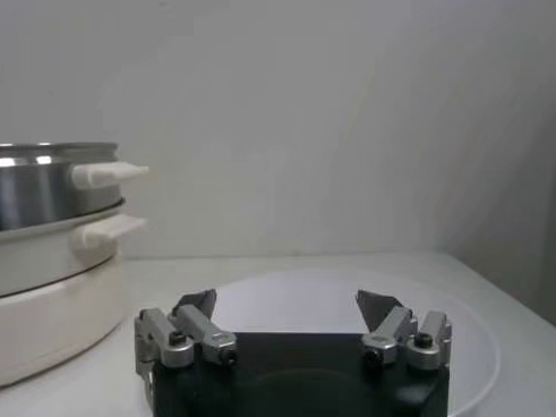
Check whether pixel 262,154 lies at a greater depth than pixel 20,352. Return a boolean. True
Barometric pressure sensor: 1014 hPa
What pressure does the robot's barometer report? 1014 hPa
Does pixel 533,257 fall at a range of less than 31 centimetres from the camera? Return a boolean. False
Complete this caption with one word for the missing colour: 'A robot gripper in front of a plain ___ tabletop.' White
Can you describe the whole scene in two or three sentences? A two-fingered gripper with silver joints and a black body faces a white surface with a plain pale wall behind it. On the left is a stack of round containers, white below and shiny metal on top, with pale handles. A flat, round white plate-like disc lies on the surface beyond the gripper.
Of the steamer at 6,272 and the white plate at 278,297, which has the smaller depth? The steamer
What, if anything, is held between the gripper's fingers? Nothing is held between the fingers.
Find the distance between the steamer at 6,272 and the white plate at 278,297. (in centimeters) 29.4 centimetres
